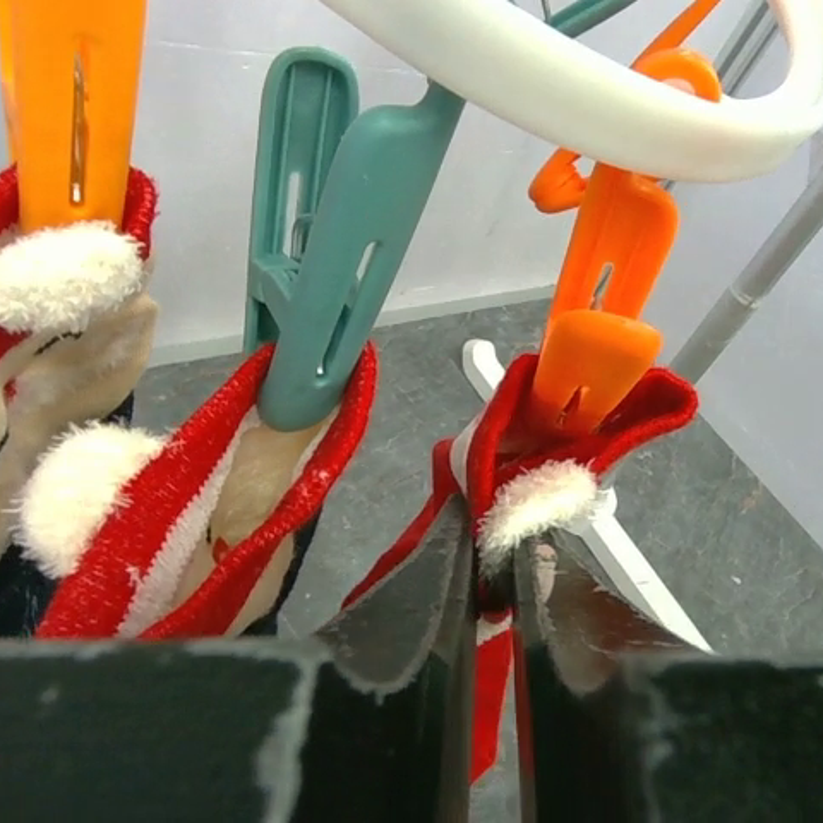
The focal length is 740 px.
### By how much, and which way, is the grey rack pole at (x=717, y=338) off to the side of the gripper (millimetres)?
Right by 149 mm.

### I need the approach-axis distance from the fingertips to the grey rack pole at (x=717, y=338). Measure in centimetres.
27.7 cm.

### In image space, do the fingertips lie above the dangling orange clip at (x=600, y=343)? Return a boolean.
False.

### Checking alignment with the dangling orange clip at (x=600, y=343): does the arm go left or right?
Right.

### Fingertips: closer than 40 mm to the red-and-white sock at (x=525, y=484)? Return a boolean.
True

